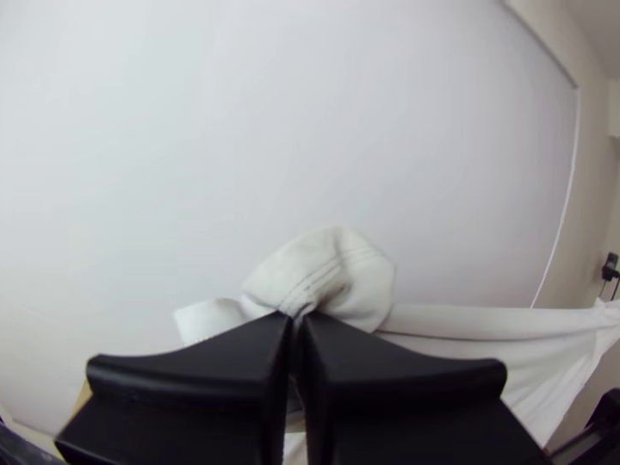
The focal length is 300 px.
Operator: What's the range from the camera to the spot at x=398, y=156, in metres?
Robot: 0.454 metres
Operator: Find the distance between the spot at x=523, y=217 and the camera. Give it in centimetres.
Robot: 55.0 centimetres
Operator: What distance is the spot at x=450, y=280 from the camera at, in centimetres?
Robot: 54.2 centimetres
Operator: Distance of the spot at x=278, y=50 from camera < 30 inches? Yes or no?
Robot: Yes
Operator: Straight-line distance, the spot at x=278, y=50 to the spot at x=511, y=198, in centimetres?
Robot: 53.3 centimetres
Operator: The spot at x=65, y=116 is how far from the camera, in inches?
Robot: 13.5 inches
